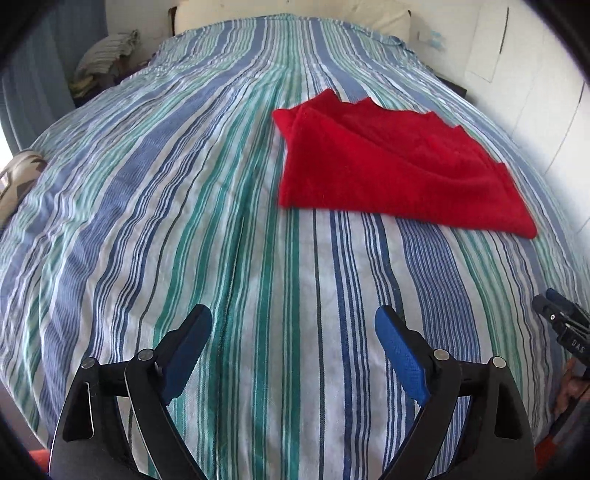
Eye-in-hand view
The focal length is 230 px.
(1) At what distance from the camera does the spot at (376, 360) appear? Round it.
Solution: Estimated at 12 cm.
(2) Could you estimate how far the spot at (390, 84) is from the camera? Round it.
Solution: It's 50 cm away.
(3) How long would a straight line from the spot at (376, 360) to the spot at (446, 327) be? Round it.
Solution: They're about 6 cm apart.
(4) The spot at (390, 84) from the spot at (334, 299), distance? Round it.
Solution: Just about 67 cm.
